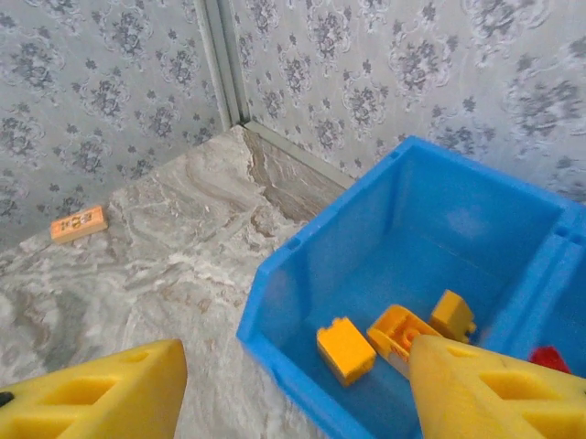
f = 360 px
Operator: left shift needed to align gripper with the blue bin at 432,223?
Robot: No.
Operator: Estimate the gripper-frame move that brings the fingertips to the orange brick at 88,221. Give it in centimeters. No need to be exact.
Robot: Left by 25cm, down by 11cm, forward by 32cm.
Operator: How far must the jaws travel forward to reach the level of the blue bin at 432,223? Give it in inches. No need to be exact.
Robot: Approximately 11in.
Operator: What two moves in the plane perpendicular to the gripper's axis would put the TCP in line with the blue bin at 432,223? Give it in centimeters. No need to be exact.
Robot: Right by 15cm, down by 9cm.
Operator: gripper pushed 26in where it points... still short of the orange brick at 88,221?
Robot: No.
